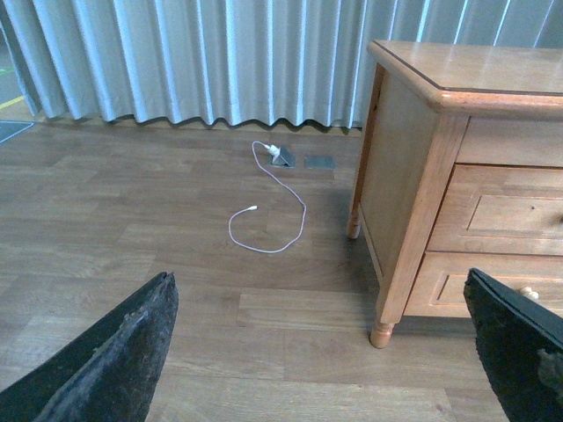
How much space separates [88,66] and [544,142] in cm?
169.9

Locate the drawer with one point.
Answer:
(515, 211)

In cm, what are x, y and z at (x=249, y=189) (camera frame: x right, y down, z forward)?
(-11.1, -9.1, 122.6)

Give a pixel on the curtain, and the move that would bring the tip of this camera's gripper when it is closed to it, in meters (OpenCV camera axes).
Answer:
(220, 61), offset (-0.277, -0.698, 1.438)

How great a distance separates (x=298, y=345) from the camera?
0.713 metres

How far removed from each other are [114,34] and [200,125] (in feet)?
1.674

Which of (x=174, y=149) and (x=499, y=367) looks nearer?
(x=499, y=367)

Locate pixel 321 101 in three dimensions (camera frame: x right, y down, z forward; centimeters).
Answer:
(19.1, -54.0, 165.9)

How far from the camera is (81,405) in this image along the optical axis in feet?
0.207

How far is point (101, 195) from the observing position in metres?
1.159

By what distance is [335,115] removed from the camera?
1721mm

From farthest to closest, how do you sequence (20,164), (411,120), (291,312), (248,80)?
(248,80) → (20,164) → (291,312) → (411,120)

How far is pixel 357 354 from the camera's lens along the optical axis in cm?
69.7

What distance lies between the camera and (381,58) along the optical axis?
626mm

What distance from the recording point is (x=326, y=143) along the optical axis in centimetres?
158.6

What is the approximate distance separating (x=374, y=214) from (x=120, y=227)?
0.723m

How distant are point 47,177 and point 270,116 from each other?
95.0 centimetres

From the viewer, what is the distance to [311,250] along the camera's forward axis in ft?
3.173

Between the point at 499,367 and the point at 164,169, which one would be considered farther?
the point at 164,169
